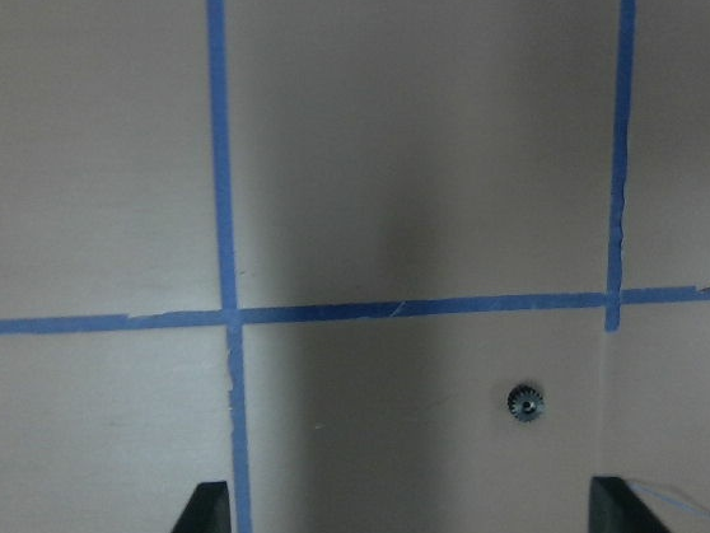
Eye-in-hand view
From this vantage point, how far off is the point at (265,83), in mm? roughly 324 mm
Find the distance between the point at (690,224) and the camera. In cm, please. roughly 34.4 cm
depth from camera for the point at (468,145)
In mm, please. roughly 333 mm
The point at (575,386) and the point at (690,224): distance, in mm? roughly 117 mm
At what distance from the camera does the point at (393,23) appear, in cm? roughly 32.2 cm
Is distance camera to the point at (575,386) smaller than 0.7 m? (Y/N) Y
